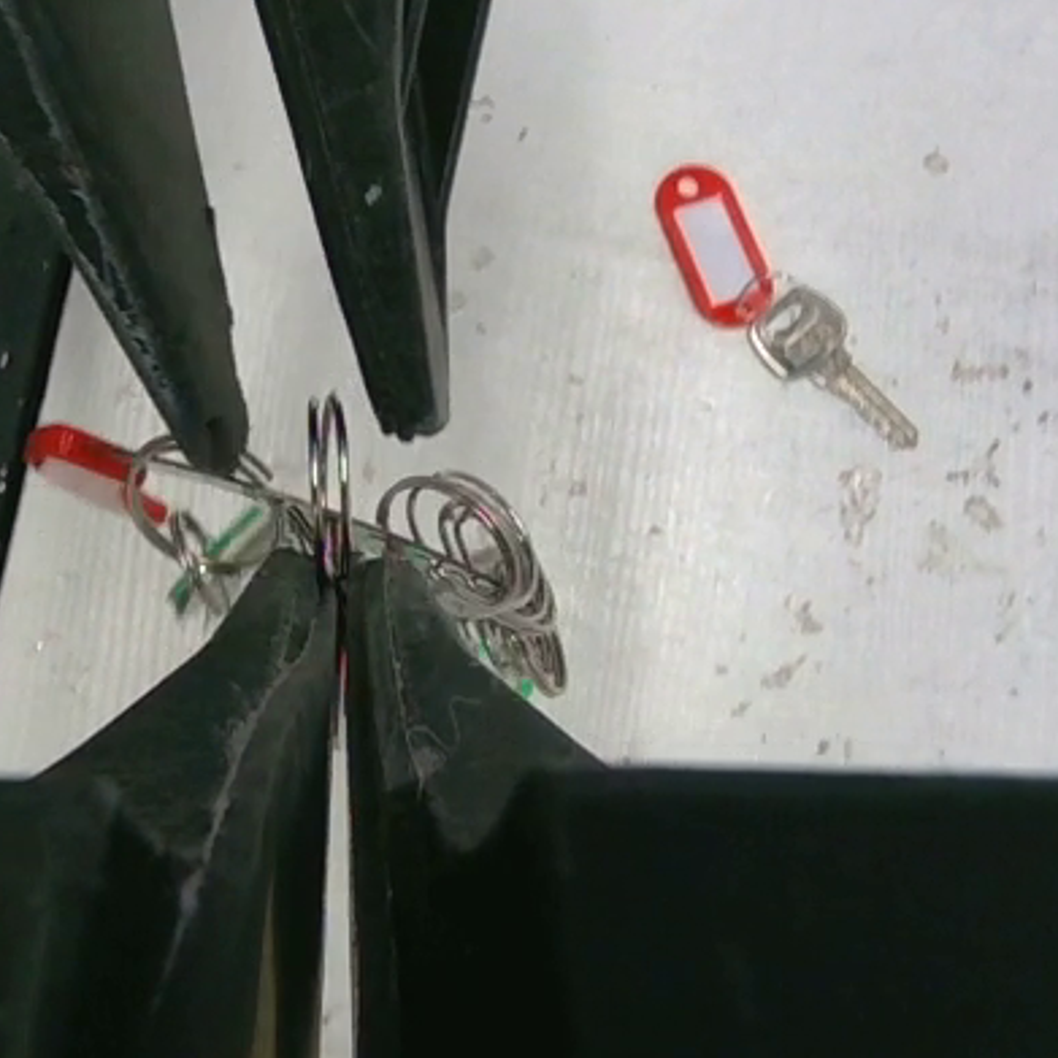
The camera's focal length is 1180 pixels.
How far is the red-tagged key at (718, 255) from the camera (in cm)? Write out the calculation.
Actual size ≈ 4.8 cm
Endpoints: (678, 168), (748, 320)
Apparent size = √((748 − 678)² + (320 − 168)²) = 167 px
Distance from the camera = focal length × actual size / apparent size = 1180 × 4.8 / 167 = 33.9 cm
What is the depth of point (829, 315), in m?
0.323
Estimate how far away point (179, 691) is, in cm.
9.6
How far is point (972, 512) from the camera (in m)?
0.311
